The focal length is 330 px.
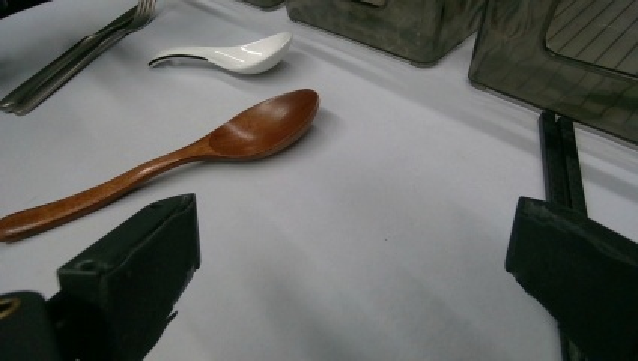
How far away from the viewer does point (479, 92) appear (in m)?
0.19

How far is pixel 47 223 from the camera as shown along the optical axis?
0.17 m

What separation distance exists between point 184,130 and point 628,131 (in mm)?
238

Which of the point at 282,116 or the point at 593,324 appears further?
the point at 282,116

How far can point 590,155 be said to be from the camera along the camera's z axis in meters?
0.15

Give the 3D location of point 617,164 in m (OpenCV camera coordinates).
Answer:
(0.135, -0.007, 0.147)

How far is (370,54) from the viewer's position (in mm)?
233

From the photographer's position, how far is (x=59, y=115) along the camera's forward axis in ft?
0.81

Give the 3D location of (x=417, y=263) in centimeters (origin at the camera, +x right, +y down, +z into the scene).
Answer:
(4.0, 3.4, 13.1)

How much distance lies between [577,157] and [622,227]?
3.6 cm

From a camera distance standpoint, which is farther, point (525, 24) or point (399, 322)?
point (525, 24)

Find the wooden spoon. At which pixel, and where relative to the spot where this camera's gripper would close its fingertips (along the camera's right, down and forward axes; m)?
[187,151], offset (-0.081, -0.023, 0.066)

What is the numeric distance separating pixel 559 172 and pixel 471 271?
0.213 feet

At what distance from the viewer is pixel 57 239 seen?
0.550 feet

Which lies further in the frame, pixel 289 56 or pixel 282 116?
pixel 289 56

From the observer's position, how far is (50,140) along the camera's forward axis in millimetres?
228

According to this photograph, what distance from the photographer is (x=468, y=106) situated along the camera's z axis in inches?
7.32

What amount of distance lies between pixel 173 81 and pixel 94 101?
0.06 m
